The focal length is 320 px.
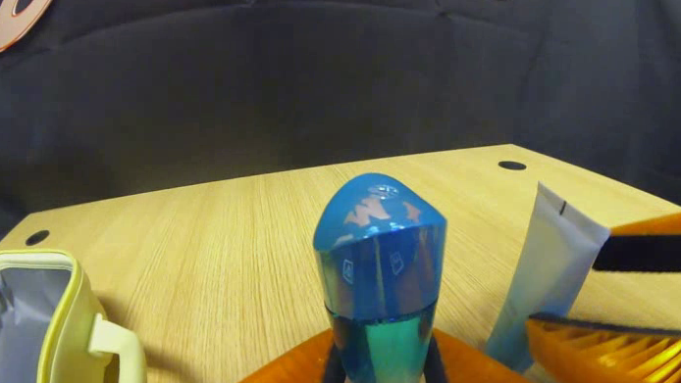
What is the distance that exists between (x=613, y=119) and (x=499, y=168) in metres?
0.678

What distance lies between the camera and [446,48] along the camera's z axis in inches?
19.35

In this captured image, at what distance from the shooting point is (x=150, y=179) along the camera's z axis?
0.481 meters

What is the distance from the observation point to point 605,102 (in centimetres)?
67.1

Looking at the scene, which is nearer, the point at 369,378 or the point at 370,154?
the point at 369,378

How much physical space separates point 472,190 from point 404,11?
355 mm

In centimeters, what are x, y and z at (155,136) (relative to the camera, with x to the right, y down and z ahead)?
(-30.9, -10.1, 44.8)

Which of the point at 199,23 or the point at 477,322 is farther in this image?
the point at 199,23

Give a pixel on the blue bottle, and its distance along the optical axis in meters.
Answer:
(380, 276), 0.082 meters

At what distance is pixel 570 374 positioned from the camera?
0.254ft

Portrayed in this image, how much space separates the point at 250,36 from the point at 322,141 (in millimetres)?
237

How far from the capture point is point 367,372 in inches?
4.05

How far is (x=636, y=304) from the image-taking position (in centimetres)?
16.9

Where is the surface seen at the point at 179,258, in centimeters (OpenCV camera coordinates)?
(-17.1, 7.7, 29.2)

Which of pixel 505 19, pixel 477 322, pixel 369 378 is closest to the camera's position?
pixel 369 378

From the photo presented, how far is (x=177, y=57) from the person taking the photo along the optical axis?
1.298ft

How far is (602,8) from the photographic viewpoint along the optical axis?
1.645 ft

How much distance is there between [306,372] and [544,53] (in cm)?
78.9
